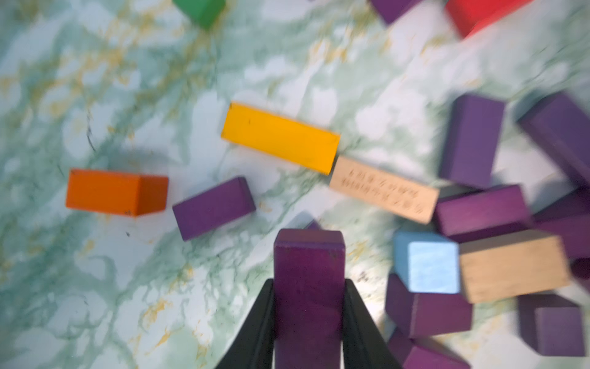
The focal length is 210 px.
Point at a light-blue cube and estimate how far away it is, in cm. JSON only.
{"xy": [425, 252], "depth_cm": 13.2}
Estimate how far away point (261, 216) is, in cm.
17.3
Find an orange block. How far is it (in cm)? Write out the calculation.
Position in the image: (101, 191)
Edges: (115, 214), (118, 172)
Size in the image = sqrt((118 - 115)**2 + (214 - 172)**2) = 42 px
True size ~ 2.9 cm
Distance = focal length * true size / size in the image = 210 * 2.9 / 42 = 14.5 cm
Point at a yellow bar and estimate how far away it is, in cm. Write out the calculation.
Position in the image: (306, 145)
Edges: (225, 121), (335, 155)
Size in the image = sqrt((335 - 225)**2 + (155 - 121)**2) = 115 px
True size ~ 8.9 cm
Distance = focal length * true size / size in the image = 210 * 8.9 / 115 = 16.3 cm
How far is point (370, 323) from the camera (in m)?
0.069
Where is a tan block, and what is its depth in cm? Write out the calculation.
Position in the image: (402, 196)
Edges: (332, 173), (434, 207)
Size in the image = sqrt((434 - 332)**2 + (207 - 173)**2) = 108 px
True size ~ 7.5 cm
Distance = focal length * true size / size in the image = 210 * 7.5 / 108 = 14.6 cm
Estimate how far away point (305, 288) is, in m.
0.085
